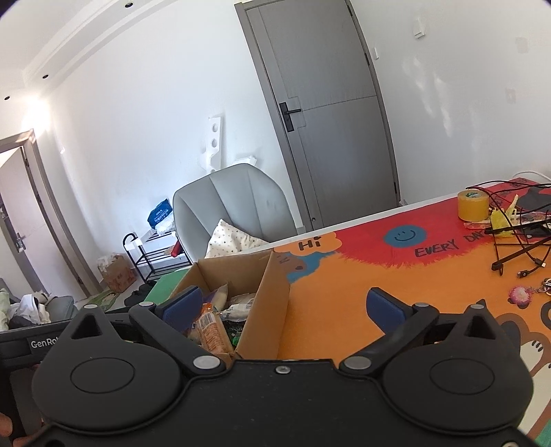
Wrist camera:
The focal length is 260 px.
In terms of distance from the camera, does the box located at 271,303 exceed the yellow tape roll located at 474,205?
no

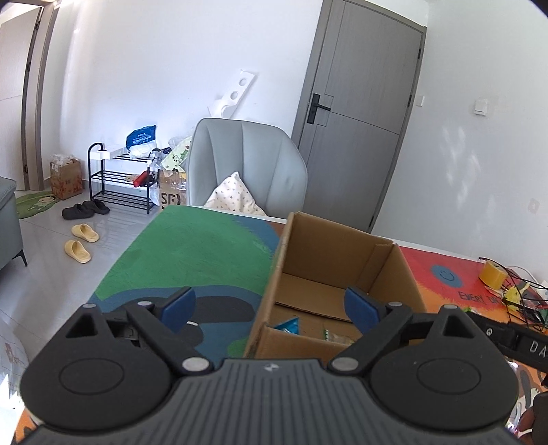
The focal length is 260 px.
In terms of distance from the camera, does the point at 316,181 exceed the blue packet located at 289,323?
yes

